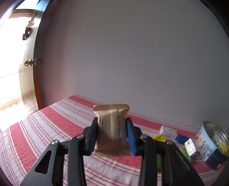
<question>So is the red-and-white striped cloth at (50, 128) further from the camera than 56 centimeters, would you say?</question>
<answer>No</answer>
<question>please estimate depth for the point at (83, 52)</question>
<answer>Somewhere near 46.6 centimeters.</answer>
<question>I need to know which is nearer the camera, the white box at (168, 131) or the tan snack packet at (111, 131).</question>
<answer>The tan snack packet is closest.</answer>
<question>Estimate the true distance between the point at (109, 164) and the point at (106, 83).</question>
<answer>Roughly 36.8 centimeters.</answer>
